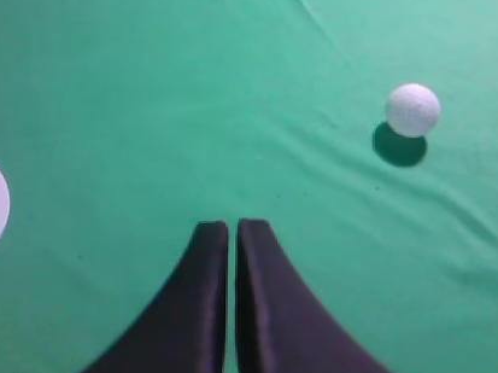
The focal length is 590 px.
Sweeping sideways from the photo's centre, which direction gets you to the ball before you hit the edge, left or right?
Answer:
right
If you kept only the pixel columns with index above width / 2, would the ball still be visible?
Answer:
yes
